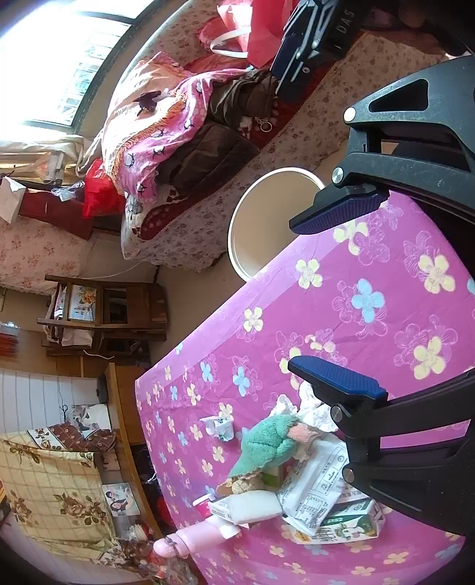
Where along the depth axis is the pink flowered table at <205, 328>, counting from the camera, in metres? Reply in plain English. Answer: The distance between the lens and the pink flowered table at <205, 328> is 0.407 m.
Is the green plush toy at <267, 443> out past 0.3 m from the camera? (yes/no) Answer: no
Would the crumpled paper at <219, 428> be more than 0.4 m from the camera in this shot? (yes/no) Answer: no
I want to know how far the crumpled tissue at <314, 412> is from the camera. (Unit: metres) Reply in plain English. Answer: The distance between the lens and the crumpled tissue at <314, 412> is 0.204 m.
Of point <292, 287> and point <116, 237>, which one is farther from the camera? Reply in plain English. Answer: Of point <116, 237> and point <292, 287>, the more distant from the viewpoint is point <116, 237>.
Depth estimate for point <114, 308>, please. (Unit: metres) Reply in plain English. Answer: The estimated depth of point <114, 308> from the camera is 1.436 m.
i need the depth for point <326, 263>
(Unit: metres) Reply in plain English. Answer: The scene depth at point <326, 263> is 0.246 m.
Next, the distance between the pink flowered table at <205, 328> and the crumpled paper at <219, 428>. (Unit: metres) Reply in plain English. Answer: Straight-line distance, the pink flowered table at <205, 328> to the crumpled paper at <219, 428>: 0.180 m.
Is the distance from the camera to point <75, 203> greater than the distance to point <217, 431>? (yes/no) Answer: yes
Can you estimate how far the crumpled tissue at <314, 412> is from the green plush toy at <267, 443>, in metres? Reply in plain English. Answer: A straight line from the green plush toy at <267, 443> to the crumpled tissue at <314, 412> would be 0.059 m long.
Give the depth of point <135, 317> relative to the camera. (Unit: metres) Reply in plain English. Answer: Point <135, 317> lies at roughly 1.323 m from the camera.
